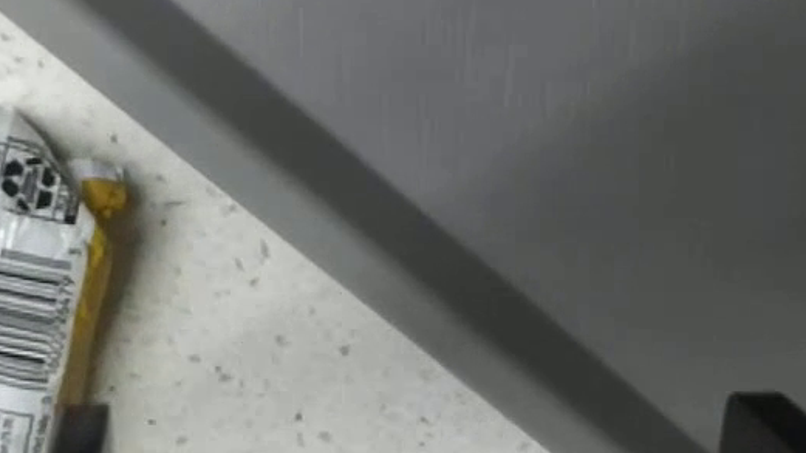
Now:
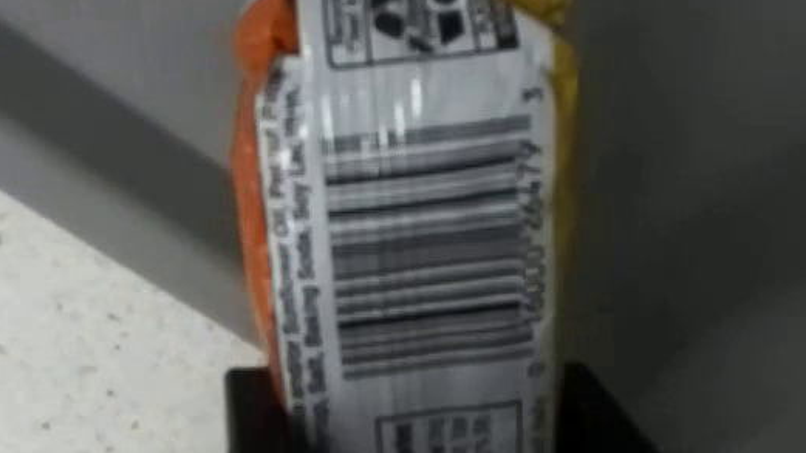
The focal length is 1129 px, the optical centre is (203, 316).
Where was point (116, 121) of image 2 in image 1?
[471, 271]
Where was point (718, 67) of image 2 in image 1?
out of view
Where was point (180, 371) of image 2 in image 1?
out of view
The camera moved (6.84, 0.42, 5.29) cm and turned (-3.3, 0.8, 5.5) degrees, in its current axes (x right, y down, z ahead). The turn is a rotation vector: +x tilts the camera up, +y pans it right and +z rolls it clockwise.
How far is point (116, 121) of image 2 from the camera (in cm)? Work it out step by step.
Same point in image 1: (471, 271)
Lens distortion: small
Corrected for the turn = (471, 271) rotated by (3.3, -0.8, -5.5) degrees = (447, 181)
Disparity in x = 447 - 116 = 331 px
Pixels from centre = 447 - 203 = 244 px
Depth = (focal length * move right - pixels from centre * move ahead) / disparity = (1129 * 6.84 - 244 * 5.29) / 331 = (7722.36 - 1290.76) / 331 = 6431.6 / 331 = 19.4 cm
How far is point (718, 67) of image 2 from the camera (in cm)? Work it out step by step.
Same point in image 1: out of view, so can't triangulate
Estimated depth: about 19.3 cm
